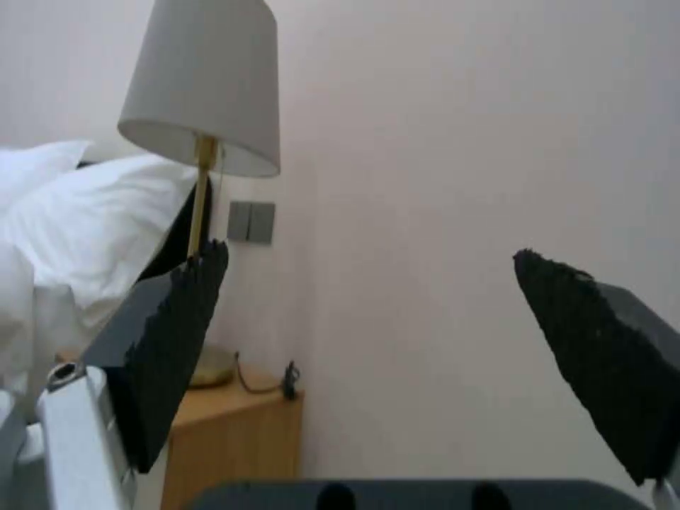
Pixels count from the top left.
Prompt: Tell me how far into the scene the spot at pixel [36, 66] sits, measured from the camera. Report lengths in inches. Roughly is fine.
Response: 64 in

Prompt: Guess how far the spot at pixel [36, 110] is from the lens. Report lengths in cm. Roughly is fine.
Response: 159 cm

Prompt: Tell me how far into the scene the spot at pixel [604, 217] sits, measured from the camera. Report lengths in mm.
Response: 579 mm

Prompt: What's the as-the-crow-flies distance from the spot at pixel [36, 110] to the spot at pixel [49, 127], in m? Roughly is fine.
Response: 0.16 m

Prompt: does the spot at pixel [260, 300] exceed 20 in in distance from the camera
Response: yes

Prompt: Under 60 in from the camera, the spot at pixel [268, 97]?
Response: yes

